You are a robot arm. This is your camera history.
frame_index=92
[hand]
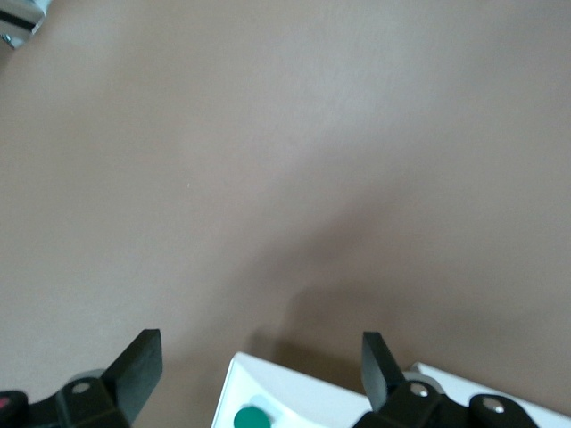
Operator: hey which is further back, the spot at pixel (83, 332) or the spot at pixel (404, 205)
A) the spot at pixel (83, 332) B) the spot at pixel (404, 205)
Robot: A) the spot at pixel (83, 332)
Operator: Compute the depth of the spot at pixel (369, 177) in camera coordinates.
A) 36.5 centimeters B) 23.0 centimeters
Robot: A) 36.5 centimeters
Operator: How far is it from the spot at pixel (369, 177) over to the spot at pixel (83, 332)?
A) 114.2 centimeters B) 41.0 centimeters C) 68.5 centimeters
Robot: B) 41.0 centimeters
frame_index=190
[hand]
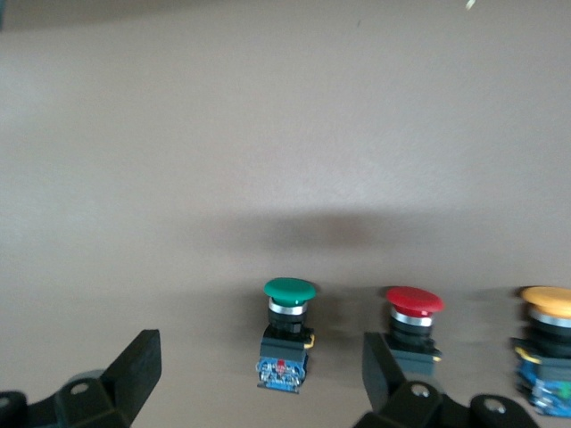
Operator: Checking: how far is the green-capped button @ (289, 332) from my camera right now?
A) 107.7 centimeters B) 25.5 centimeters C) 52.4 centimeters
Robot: B) 25.5 centimeters
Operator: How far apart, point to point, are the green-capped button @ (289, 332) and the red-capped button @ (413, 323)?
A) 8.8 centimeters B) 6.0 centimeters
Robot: A) 8.8 centimeters
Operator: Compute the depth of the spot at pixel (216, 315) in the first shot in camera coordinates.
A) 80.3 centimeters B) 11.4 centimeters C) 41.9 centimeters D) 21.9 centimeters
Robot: C) 41.9 centimeters
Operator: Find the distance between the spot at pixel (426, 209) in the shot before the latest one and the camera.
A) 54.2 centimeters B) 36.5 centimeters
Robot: B) 36.5 centimeters
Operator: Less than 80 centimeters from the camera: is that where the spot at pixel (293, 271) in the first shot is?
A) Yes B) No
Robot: A) Yes
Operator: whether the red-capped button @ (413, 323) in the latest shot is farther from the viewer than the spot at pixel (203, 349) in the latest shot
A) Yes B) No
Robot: B) No
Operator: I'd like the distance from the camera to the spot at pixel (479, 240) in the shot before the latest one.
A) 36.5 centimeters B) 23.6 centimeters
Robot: A) 36.5 centimeters
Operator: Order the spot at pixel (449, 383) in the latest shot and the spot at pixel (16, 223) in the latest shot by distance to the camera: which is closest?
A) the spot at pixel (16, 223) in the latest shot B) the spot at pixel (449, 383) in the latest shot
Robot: B) the spot at pixel (449, 383) in the latest shot
